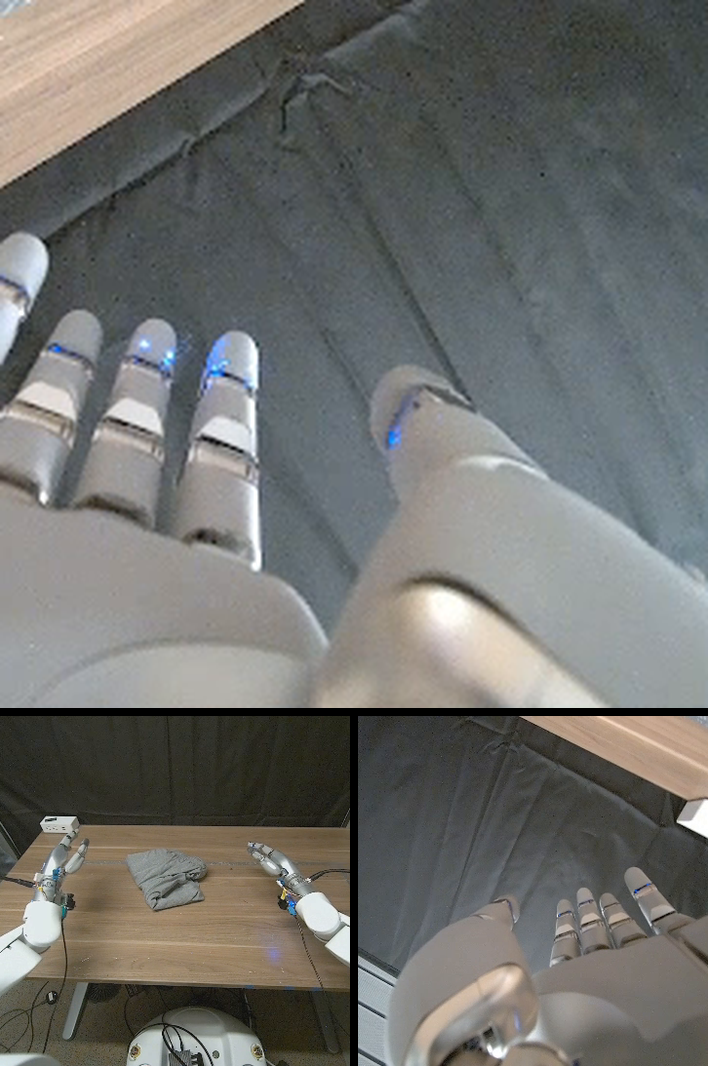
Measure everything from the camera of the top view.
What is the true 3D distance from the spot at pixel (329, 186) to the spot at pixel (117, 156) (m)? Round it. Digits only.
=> 0.19
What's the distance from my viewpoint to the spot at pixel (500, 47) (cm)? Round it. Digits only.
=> 71
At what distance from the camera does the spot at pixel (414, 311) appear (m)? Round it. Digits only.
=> 0.65
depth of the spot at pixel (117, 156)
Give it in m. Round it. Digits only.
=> 0.52
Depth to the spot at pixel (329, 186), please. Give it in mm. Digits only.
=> 611
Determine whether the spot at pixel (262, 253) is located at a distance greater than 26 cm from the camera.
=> Yes.
